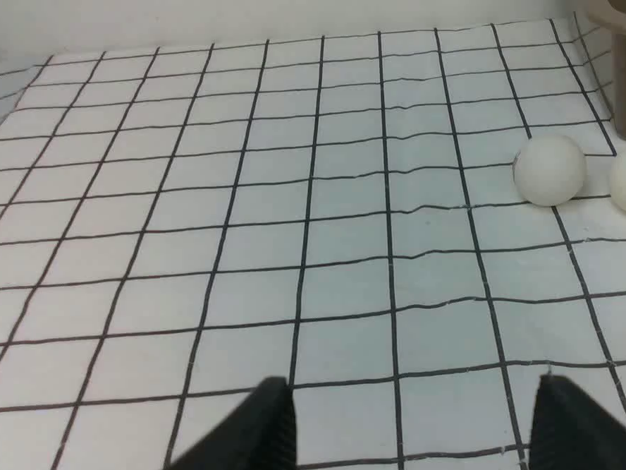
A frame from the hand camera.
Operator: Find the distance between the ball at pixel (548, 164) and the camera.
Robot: 34.1 cm.
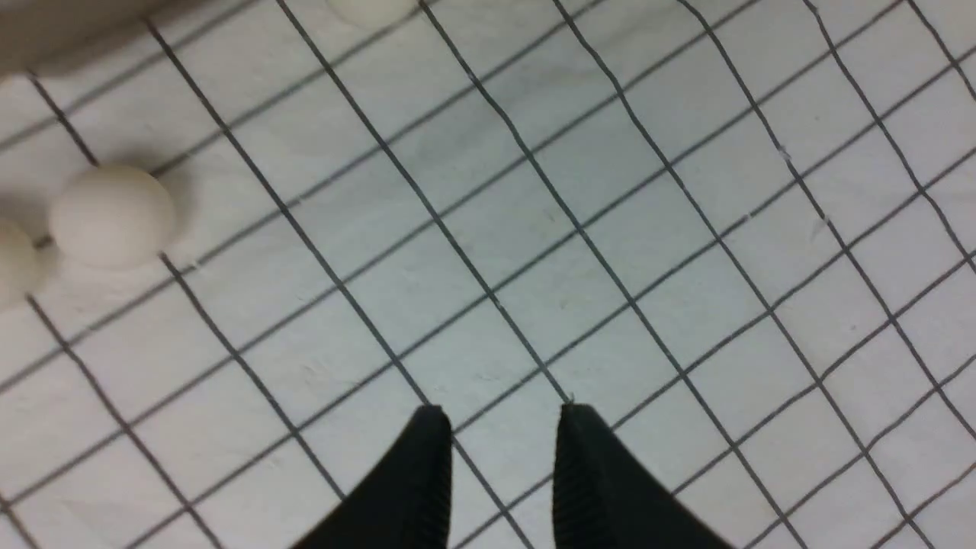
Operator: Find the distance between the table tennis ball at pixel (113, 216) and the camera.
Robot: 23.5 cm.
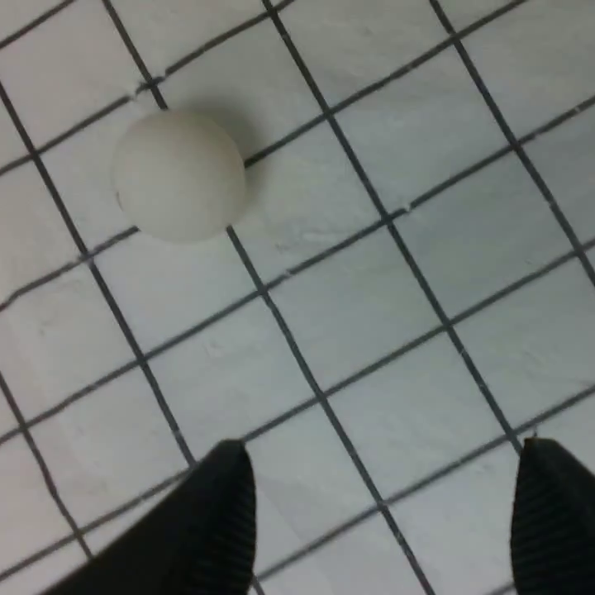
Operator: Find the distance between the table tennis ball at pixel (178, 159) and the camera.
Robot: 21.6 cm.
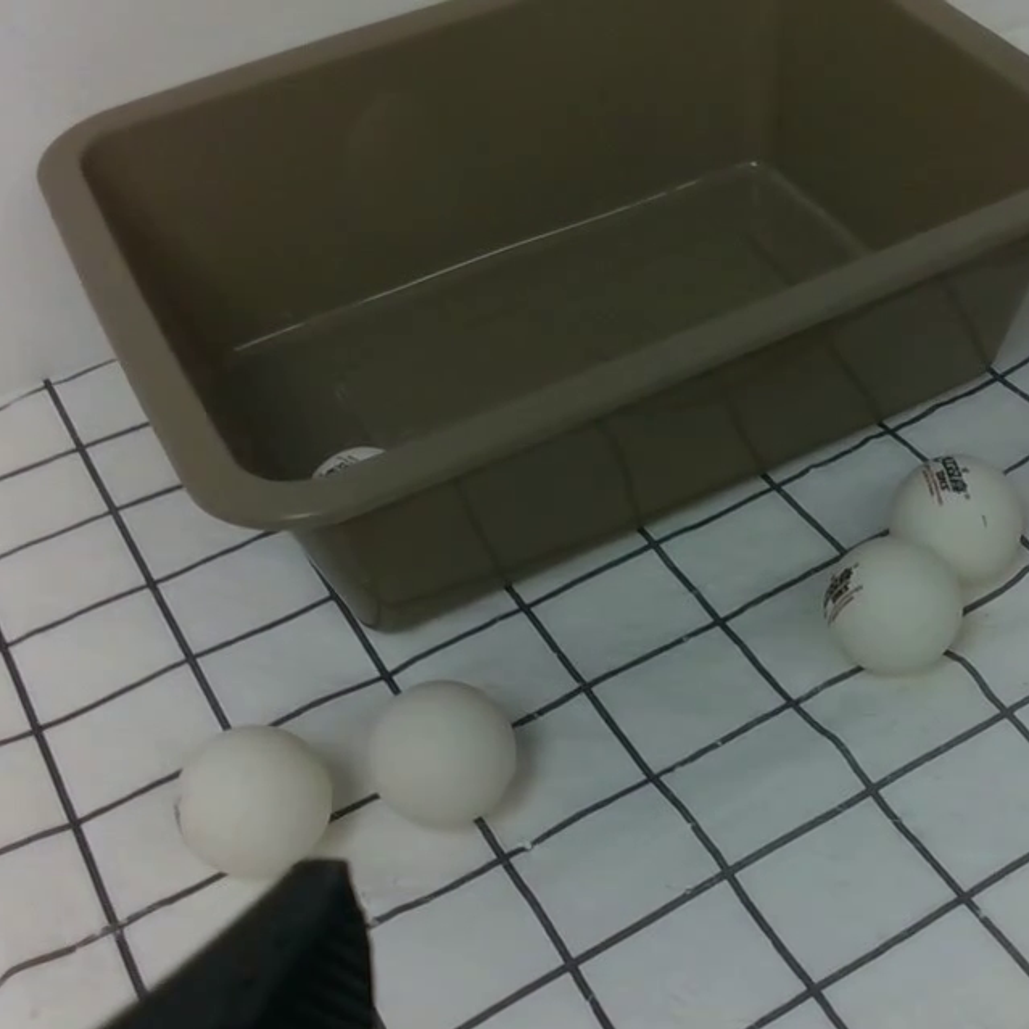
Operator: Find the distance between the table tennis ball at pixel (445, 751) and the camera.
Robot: 38.3 cm.
